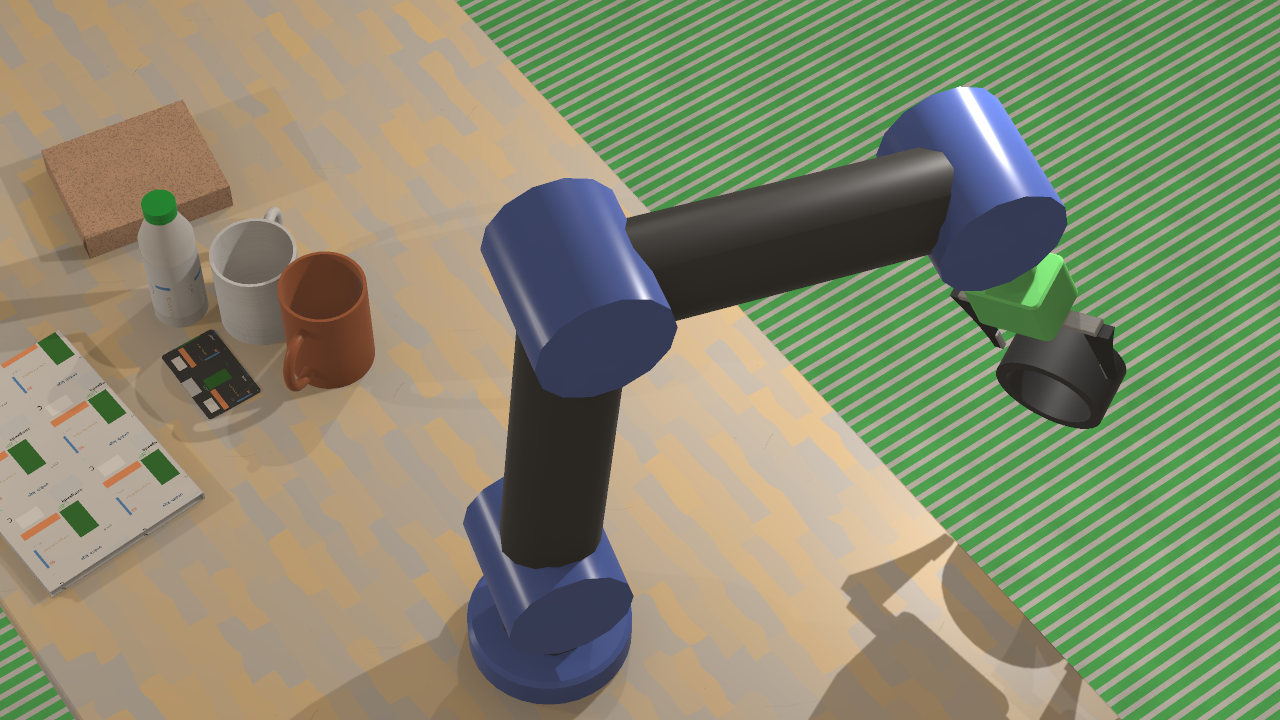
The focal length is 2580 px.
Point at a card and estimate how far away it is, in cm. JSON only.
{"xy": [211, 374], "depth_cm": 231.8}
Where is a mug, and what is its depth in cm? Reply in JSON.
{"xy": [330, 340], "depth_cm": 225.3}
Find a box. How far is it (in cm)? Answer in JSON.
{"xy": [132, 168], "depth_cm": 241.9}
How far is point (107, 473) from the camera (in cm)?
224.4
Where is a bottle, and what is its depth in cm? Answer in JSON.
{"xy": [171, 262], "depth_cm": 227.2}
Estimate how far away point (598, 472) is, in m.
1.926
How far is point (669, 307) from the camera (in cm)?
175.7
